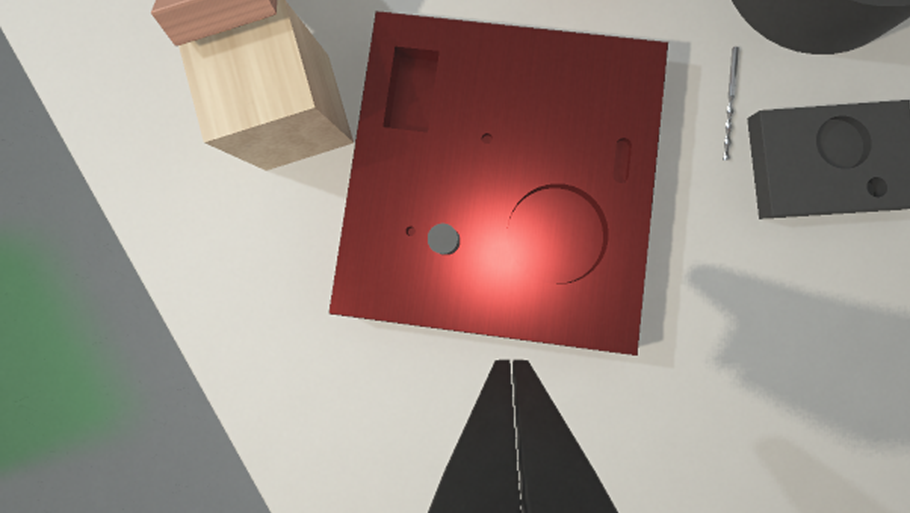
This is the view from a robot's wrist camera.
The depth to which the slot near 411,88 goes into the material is 1.3 cm.
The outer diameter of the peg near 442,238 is 1.3 cm.
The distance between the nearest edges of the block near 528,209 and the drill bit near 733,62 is 3.7 cm.
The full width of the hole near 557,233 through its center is 4.7 cm.
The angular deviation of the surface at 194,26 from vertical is 34°.
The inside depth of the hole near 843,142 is 0.6 cm.
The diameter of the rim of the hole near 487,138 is 0.5 cm.
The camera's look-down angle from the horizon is 84°.
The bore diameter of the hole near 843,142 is 2.6 cm.
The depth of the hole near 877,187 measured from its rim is 0.9 cm.
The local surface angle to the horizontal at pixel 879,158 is 0°.
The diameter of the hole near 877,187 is 1.0 cm.
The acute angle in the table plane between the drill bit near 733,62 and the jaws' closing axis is 83°.
